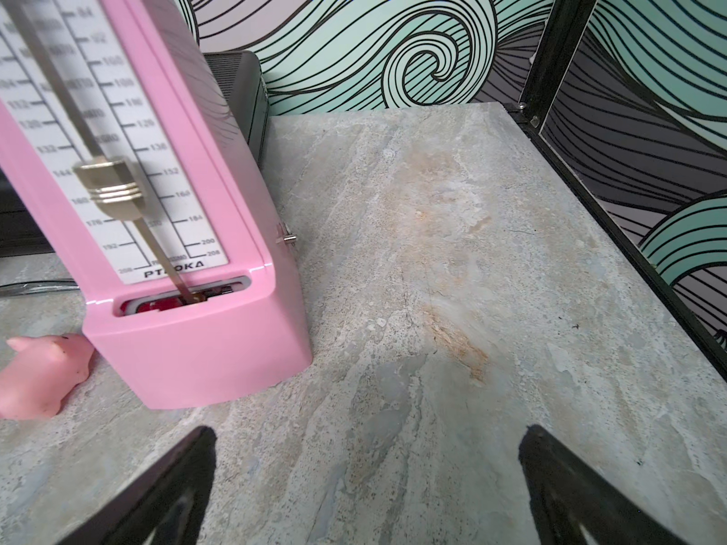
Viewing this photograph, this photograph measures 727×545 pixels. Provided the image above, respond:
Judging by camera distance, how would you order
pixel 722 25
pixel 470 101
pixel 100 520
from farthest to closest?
pixel 470 101, pixel 722 25, pixel 100 520

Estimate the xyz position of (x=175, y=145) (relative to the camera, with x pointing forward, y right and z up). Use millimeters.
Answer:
(114, -71, 45)

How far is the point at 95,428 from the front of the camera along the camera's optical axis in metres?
0.167

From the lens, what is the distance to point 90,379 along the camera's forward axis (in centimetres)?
18.3

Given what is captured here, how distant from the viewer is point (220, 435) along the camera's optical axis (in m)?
0.168

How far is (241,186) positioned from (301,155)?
0.688ft

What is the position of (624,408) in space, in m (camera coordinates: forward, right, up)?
(0.184, 0.154, -0.075)

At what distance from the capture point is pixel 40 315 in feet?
0.679

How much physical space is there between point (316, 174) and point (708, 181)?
32.1 centimetres

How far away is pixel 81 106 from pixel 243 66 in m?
0.270

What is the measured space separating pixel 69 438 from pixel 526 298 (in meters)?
0.294

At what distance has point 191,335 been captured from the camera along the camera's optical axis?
15.0 centimetres

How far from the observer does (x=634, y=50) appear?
284mm

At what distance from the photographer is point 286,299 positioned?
0.169m

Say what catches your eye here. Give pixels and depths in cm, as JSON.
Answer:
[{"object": "small pink pig", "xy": [35, 377], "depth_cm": 16.2}, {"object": "metronome", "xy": [181, 339], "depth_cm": 14.9}]

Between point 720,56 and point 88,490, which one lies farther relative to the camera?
point 720,56

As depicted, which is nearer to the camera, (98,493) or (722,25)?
(98,493)

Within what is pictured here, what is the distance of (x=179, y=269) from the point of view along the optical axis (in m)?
0.142
